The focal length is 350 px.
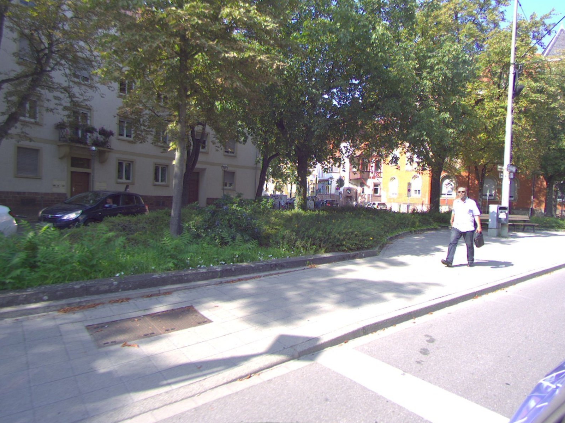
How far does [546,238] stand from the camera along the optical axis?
590 inches

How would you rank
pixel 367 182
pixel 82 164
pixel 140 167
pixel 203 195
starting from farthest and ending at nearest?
1. pixel 367 182
2. pixel 203 195
3. pixel 140 167
4. pixel 82 164

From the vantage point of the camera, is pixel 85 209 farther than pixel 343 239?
Yes

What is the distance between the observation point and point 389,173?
158ft

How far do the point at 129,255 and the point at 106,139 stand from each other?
66.9ft

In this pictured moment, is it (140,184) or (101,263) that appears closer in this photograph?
(101,263)

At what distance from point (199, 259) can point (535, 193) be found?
43722 mm

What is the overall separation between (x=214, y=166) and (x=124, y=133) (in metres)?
8.30

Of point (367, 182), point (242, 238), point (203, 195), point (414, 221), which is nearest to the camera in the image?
point (242, 238)

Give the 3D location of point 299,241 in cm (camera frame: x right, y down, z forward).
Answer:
(36, 63, 754)

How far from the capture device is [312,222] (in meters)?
10.0

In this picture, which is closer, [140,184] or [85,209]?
[85,209]

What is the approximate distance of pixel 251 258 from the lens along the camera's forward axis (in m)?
6.60

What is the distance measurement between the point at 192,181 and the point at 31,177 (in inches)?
497

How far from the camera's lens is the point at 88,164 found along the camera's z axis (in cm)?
2293

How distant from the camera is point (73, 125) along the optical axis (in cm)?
2053

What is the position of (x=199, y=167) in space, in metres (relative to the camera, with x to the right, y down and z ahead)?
(-7.18, -3.70, 30.04)

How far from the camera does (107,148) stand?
22716 mm

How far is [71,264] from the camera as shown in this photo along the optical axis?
15.4ft

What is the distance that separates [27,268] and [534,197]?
46246mm

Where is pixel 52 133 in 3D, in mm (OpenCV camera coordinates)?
(-13804, -4551, 20545)

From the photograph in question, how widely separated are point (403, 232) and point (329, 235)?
5.57m

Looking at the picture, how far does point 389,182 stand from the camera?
47995mm
